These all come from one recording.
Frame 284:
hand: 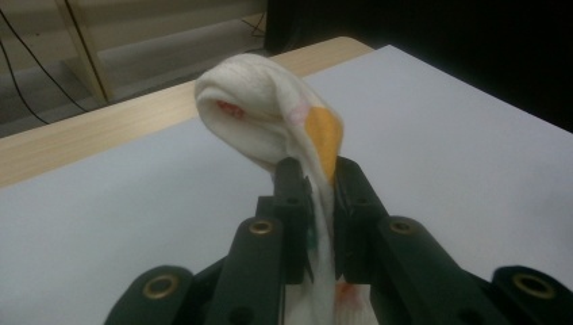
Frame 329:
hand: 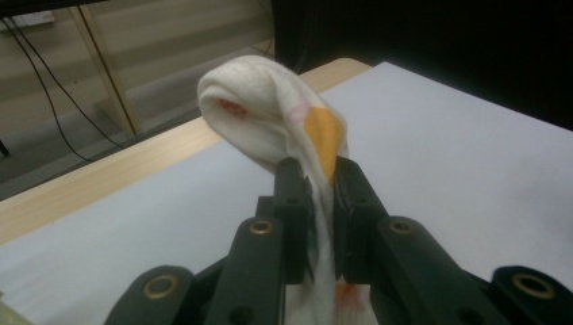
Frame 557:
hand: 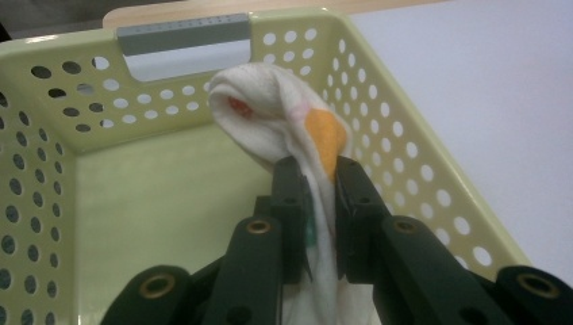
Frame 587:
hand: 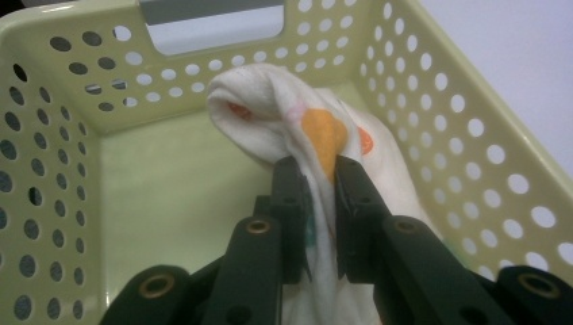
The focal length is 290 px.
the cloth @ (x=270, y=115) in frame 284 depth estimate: 0.108 m
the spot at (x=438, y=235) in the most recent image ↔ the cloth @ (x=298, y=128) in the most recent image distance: 0.127 m
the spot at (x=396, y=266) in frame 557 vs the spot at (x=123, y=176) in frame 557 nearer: the spot at (x=396, y=266) in frame 557
